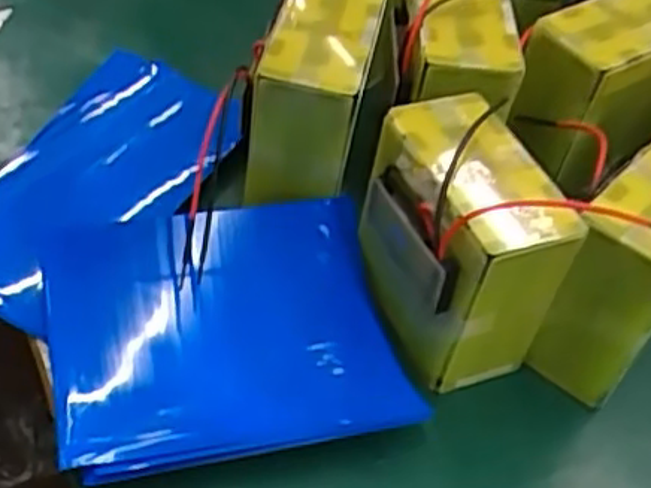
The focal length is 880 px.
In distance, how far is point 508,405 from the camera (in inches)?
24.89

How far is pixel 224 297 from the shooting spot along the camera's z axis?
0.60 meters

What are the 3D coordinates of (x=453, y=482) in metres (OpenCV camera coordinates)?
(0.085, 0.161, 0.587)

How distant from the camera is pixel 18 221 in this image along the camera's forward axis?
656 mm

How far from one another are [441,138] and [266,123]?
121 millimetres

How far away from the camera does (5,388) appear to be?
1115mm

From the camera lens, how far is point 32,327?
61.5 centimetres

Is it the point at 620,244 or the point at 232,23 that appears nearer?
the point at 620,244

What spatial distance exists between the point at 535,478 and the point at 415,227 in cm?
18.8

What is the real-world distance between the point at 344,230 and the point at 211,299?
0.13m

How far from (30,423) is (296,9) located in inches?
29.57

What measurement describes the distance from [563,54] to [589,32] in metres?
0.03

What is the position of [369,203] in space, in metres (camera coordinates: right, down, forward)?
(0.031, -0.028, 0.641)

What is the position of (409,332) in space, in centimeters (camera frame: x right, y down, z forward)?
(5.9, 6.3, 62.3)

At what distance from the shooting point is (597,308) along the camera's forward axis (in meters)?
0.58

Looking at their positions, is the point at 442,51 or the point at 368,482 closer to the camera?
the point at 368,482

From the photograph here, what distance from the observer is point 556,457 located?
23.85 inches

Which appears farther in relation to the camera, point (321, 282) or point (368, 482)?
point (321, 282)

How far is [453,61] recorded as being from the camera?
2.132 ft

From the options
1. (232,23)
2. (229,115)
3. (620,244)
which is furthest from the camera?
(232,23)

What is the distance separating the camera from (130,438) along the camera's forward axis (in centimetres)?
51.5

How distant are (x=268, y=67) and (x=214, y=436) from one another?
263 mm

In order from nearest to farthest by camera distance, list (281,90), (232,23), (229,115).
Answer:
(281,90)
(229,115)
(232,23)
